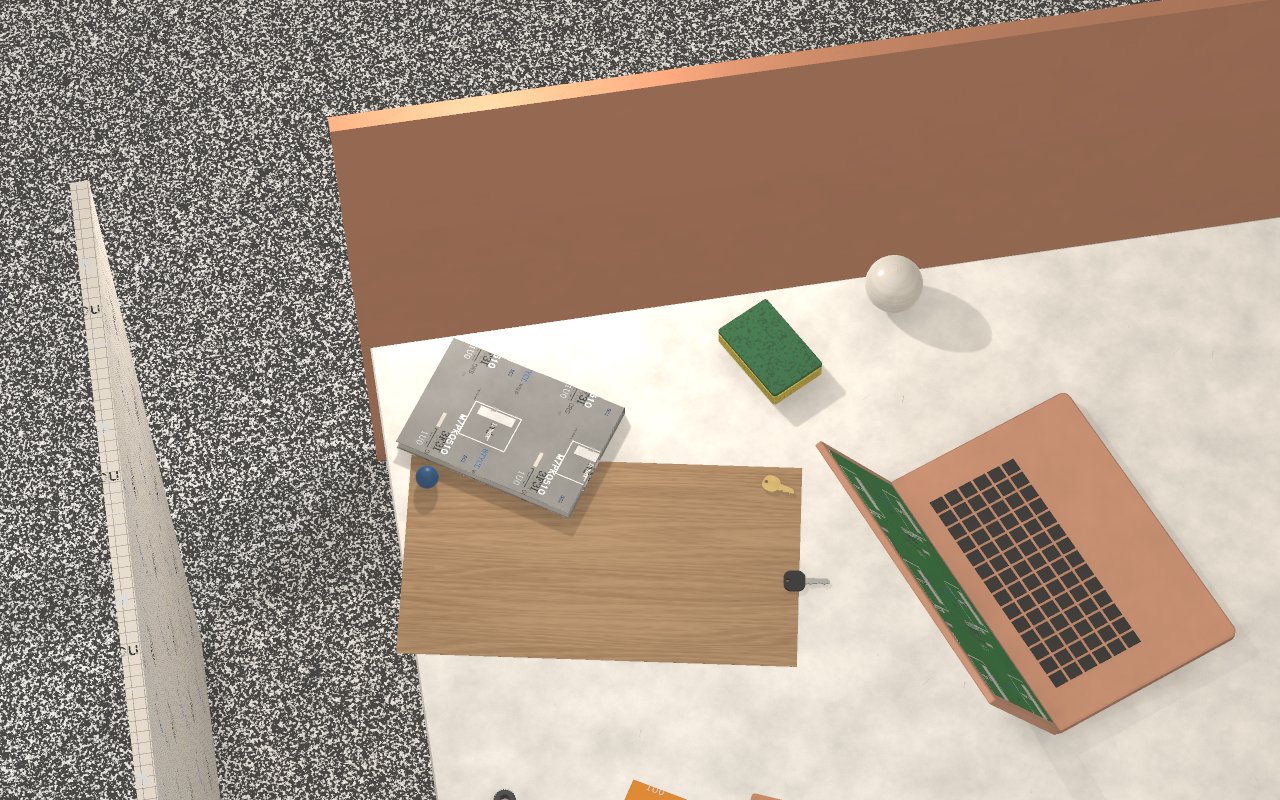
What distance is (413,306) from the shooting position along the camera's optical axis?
518.7cm

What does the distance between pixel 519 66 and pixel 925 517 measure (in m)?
1.393

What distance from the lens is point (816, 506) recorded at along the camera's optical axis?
15.376ft

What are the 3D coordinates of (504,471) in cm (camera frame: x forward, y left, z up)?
(469.4, 15.3, -8.1)

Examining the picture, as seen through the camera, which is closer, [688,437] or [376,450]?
[688,437]

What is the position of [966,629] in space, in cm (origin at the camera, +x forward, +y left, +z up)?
(447.2, -35.1, -24.7)

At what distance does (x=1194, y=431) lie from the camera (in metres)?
4.726

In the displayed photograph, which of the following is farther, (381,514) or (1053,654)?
(381,514)

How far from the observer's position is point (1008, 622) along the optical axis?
15.100 ft

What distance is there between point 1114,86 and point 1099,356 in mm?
394

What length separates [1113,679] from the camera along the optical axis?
4.568 meters

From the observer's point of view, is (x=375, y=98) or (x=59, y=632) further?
(x=375, y=98)

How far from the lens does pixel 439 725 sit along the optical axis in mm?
4564

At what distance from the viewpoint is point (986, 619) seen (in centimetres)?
460.5

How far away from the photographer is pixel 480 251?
509.6 cm

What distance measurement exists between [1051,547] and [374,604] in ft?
3.711

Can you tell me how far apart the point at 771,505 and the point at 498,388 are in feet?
1.119

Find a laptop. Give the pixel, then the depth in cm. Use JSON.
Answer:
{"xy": [1041, 566], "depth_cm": 463.5}
